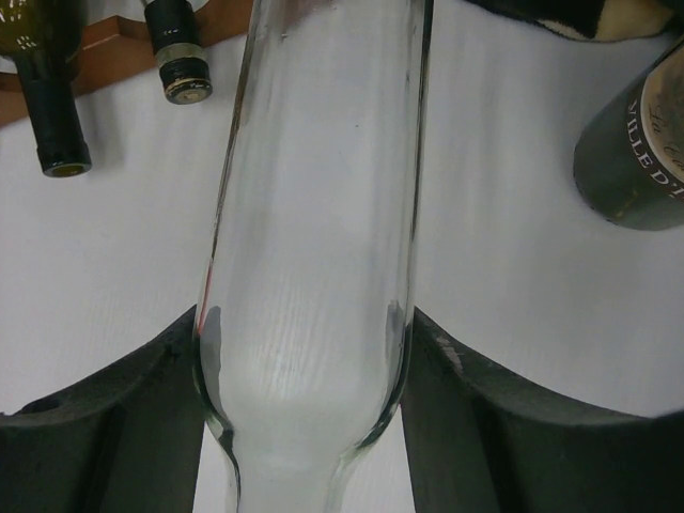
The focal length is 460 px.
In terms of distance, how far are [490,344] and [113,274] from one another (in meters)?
0.243

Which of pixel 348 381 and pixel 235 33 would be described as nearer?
pixel 348 381

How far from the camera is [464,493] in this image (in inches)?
3.15

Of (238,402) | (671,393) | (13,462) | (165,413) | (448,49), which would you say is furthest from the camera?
(448,49)

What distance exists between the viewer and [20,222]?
31.4 cm

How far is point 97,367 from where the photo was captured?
0.297 meters

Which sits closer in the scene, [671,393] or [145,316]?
[671,393]

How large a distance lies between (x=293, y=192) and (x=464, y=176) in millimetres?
174

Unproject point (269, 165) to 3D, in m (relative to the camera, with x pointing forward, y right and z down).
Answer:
(0.132, -0.021, -0.026)

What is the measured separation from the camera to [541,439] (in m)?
0.055

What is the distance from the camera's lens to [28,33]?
0.875 ft

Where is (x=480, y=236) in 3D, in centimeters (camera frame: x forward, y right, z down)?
(27.5, 8.0, -1.2)

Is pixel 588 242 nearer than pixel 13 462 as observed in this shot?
No

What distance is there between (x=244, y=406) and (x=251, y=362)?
11mm

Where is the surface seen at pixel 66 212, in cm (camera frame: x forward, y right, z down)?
(31.1, -19.3, -3.1)

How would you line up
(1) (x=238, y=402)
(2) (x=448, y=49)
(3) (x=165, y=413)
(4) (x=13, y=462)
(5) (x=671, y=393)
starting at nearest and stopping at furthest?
1. (4) (x=13, y=462)
2. (3) (x=165, y=413)
3. (1) (x=238, y=402)
4. (5) (x=671, y=393)
5. (2) (x=448, y=49)

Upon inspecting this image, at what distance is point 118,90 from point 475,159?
0.807 feet

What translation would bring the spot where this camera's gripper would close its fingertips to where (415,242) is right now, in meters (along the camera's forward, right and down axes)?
(0.130, 0.055, -0.028)

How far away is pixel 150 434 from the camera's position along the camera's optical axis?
79 mm

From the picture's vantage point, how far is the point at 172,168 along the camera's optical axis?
0.303 meters

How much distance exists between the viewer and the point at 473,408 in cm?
7.6

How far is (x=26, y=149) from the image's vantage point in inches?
12.57

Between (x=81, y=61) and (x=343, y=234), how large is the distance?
25.6 centimetres

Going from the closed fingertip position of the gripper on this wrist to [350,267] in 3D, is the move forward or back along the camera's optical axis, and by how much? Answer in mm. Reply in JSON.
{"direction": "back", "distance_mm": 20}

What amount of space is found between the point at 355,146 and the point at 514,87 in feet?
0.620

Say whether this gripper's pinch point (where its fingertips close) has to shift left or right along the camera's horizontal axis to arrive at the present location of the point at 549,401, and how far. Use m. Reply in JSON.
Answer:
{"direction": "right", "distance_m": 0.046}

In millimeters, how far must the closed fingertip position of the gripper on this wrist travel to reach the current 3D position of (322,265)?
28
